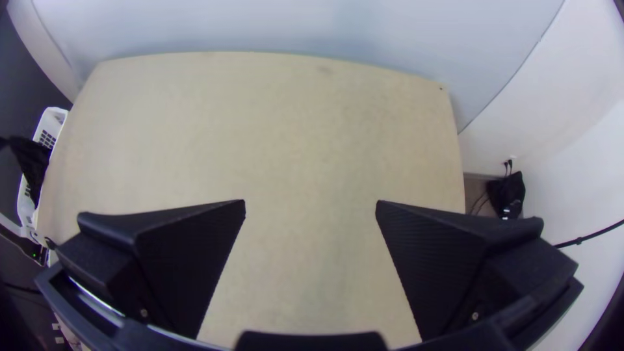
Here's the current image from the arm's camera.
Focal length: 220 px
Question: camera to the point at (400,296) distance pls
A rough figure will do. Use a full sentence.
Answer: The image puts the point at (400,296) at a depth of 29 cm.

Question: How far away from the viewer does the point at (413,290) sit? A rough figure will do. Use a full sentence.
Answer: From the viewpoint of this photo, the point at (413,290) is 7 cm away.

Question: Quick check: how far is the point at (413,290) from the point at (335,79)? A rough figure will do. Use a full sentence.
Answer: Going straight from the point at (413,290) to the point at (335,79) covers 44 cm.

